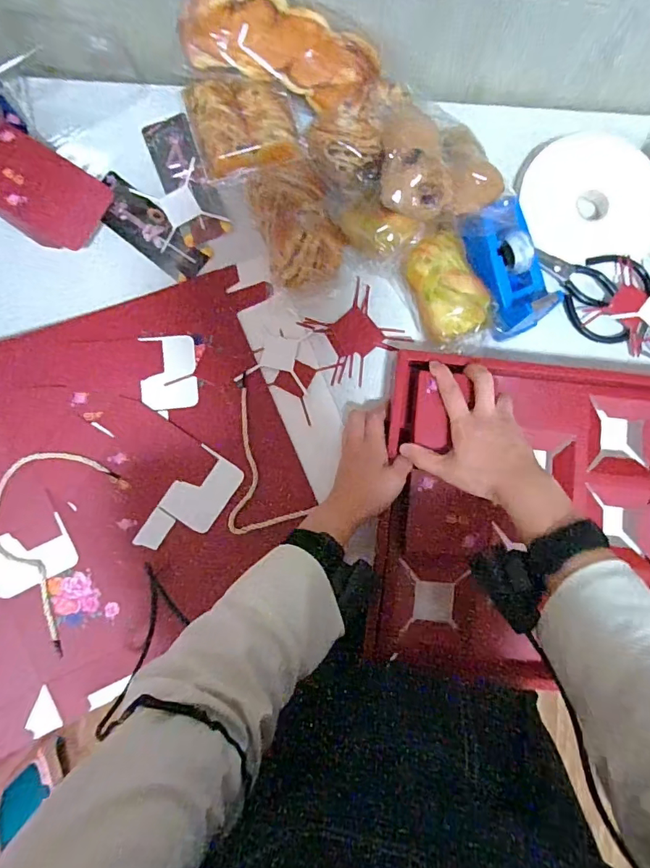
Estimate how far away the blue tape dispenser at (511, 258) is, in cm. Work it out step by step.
Edges: (479, 211), (534, 327)
Physical span ≈ 13.9 cm
Apparent span = √((534 − 479)² + (327 − 211)²) = 128 px
Focal length ≈ 470 px
Depth = focal length × physical span ÷ apparent span = 470 × 13.9 ÷ 128 = 51.0 cm
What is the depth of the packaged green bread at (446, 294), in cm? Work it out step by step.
Edges: (427, 233), (469, 337)
Physical span ≈ 12.9 cm
Apparent span = √((469 − 427)² + (337 − 233)²) = 112 px
Depth = focal length × physical span ÷ apparent span = 470 × 12.9 ÷ 112 = 54.1 cm
